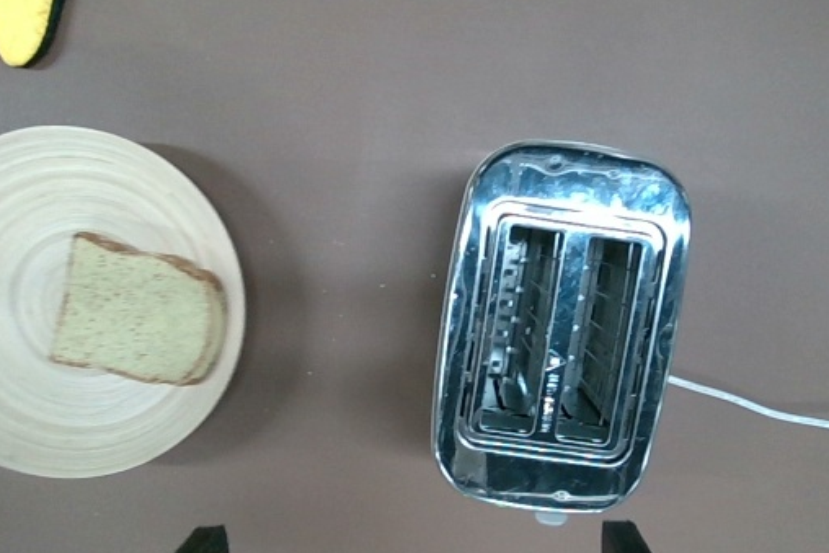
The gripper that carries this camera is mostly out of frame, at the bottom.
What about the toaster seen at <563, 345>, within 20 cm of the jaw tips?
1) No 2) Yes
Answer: 1
